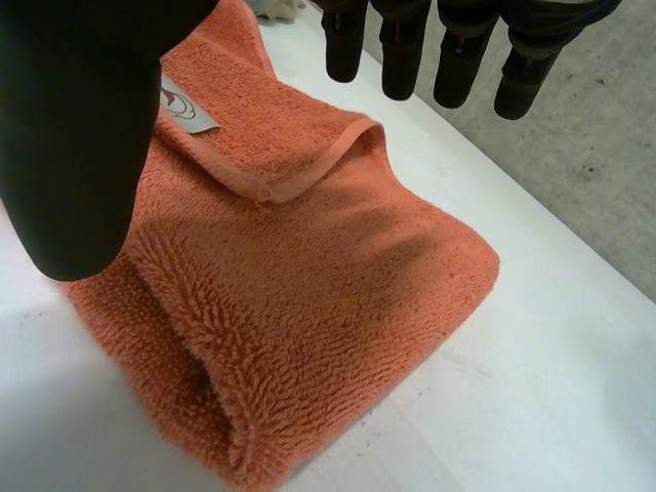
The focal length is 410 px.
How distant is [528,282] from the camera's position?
0.340m

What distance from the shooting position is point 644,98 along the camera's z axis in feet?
1.699

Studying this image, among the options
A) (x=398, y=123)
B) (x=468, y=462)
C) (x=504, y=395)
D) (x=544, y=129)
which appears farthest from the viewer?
(x=544, y=129)

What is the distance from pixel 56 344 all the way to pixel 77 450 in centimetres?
3.3

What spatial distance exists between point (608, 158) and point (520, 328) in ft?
1.370

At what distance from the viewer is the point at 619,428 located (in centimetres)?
25.0

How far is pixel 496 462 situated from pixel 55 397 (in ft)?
0.569

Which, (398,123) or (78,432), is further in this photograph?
(398,123)

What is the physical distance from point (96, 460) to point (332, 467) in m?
0.073

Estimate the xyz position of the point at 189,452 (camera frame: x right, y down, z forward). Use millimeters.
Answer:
(-40, 62, 118)

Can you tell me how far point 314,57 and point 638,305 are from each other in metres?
0.500

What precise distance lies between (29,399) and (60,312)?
0.029m

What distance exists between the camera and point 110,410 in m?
0.117

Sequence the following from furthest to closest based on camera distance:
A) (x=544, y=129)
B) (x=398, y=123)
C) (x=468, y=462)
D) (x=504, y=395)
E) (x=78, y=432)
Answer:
(x=544, y=129), (x=398, y=123), (x=504, y=395), (x=468, y=462), (x=78, y=432)

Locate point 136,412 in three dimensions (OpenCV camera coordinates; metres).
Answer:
(-0.056, 0.051, 0.120)

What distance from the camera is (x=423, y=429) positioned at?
16.9cm

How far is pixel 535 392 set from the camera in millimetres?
230

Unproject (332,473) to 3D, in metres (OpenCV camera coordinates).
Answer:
(0.003, 0.078, 0.135)

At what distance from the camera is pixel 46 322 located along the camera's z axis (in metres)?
0.125

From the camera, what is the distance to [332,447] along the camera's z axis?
0.142 meters

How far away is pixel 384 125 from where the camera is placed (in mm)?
445

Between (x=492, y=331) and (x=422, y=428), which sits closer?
(x=422, y=428)
